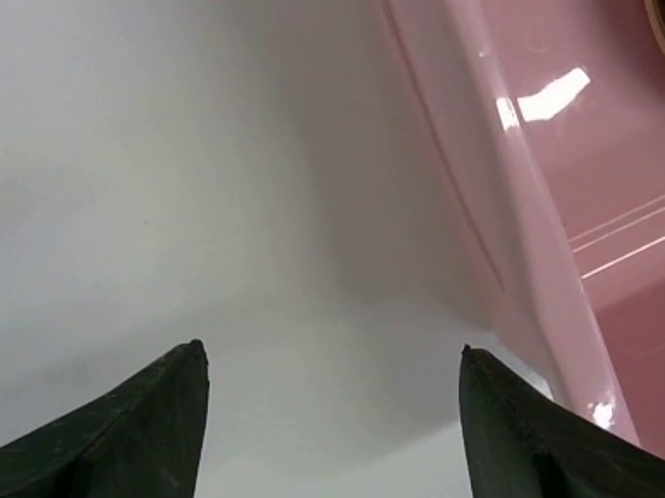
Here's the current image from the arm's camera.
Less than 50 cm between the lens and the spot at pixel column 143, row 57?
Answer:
yes
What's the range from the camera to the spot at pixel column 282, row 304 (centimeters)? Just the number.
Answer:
30.7
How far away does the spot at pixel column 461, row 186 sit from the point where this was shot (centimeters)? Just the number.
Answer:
18.9
